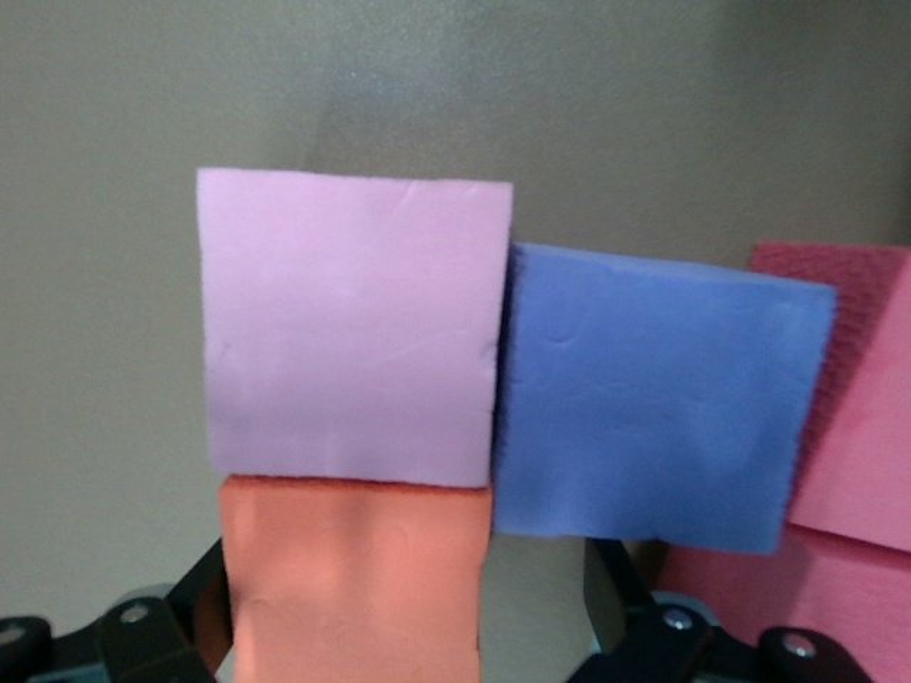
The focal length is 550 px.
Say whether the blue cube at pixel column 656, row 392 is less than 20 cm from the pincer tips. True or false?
True.

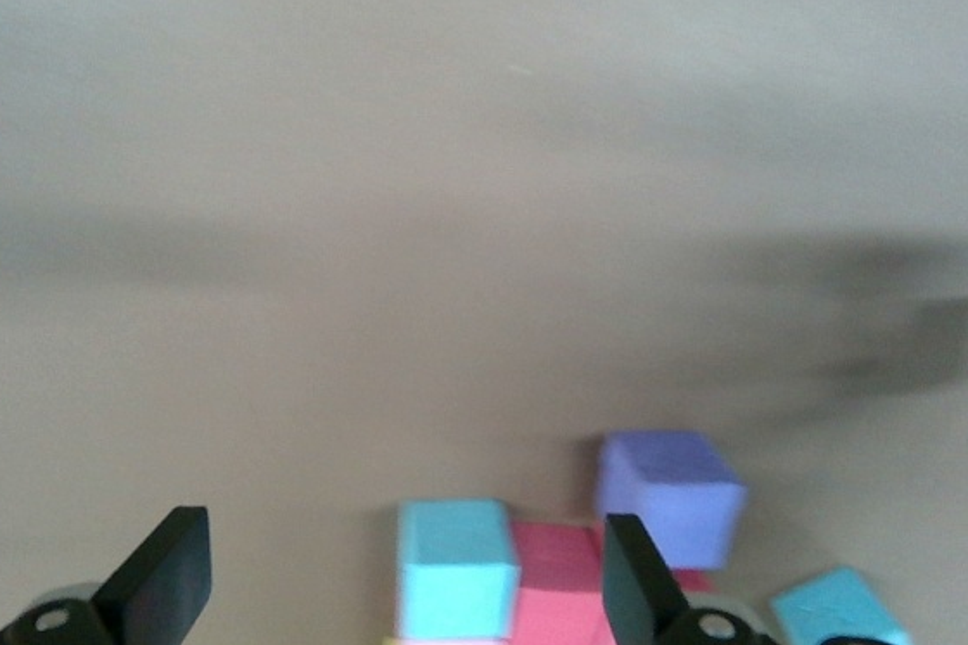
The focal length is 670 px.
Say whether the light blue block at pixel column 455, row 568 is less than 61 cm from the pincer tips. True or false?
True.

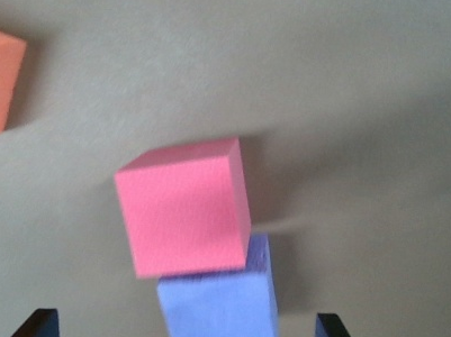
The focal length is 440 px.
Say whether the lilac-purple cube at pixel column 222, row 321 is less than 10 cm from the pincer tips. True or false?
True.

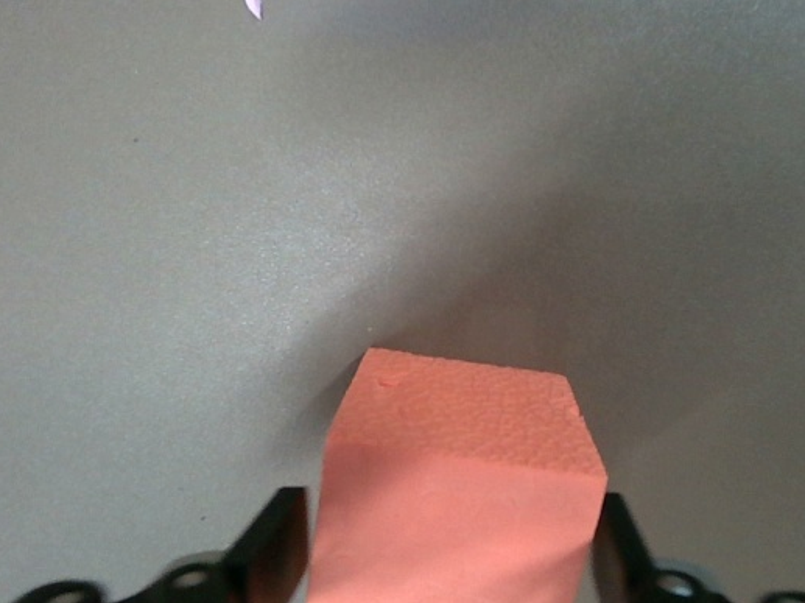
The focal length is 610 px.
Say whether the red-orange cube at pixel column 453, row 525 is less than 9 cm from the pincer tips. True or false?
True.

